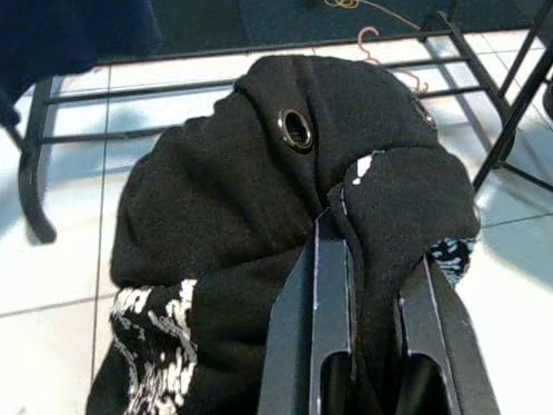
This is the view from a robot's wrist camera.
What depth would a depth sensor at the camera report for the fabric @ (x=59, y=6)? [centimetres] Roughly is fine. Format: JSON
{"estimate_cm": 64}

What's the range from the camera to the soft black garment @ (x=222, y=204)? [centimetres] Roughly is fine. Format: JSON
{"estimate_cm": 12}

